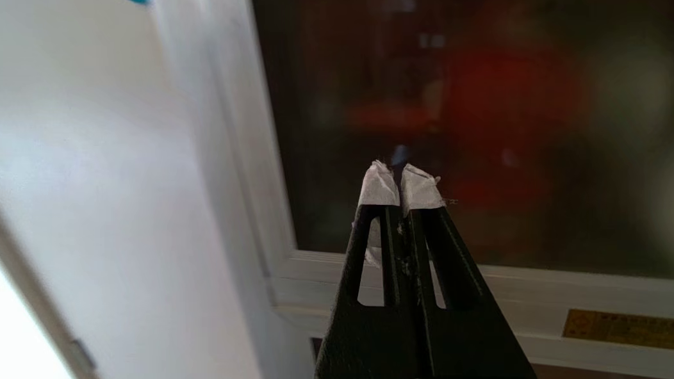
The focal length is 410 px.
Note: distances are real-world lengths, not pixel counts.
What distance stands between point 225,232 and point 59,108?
45.5 centimetres

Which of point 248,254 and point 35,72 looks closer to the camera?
point 248,254

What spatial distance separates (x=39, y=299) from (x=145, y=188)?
0.482 metres

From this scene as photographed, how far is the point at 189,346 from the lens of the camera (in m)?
0.900

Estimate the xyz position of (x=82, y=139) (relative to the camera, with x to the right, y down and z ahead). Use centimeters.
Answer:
(-40.4, -7.9, 68.0)

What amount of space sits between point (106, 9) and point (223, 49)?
14.30 inches

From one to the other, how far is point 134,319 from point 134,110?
19.83 inches

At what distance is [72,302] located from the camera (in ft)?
3.061

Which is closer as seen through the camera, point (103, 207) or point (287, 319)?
point (287, 319)

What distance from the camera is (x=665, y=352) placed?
0.321 m

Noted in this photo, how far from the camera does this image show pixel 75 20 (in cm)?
57.7

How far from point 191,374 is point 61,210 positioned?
0.458 m

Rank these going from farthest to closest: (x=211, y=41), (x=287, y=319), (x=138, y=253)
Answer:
(x=138, y=253)
(x=287, y=319)
(x=211, y=41)

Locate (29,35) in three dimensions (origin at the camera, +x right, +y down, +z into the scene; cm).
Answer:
(-43.5, -21.8, 61.0)

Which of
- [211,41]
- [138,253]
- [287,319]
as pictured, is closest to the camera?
[211,41]

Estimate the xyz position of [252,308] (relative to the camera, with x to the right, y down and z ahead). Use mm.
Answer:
(-87, 123, 430)

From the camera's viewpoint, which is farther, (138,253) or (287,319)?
(138,253)

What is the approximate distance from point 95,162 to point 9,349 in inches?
28.09

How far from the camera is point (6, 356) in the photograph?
3.576ft

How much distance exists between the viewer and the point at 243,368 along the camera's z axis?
889 millimetres

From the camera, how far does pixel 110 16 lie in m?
0.558

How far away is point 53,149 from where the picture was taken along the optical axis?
0.708 metres

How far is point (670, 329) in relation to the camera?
0.312m
